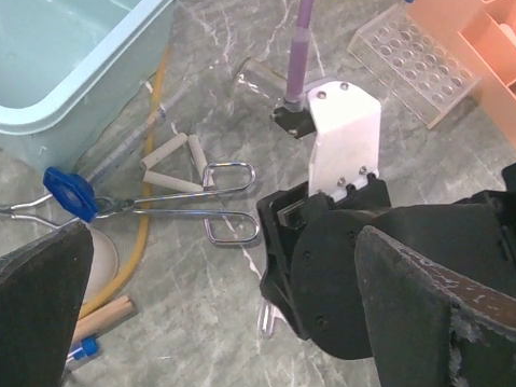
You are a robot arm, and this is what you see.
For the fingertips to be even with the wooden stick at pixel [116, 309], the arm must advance 0.07 m.
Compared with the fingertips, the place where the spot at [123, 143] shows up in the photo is higher.
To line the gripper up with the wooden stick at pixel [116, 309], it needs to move 0.09 m to the left.
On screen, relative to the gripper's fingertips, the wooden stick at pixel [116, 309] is lower.
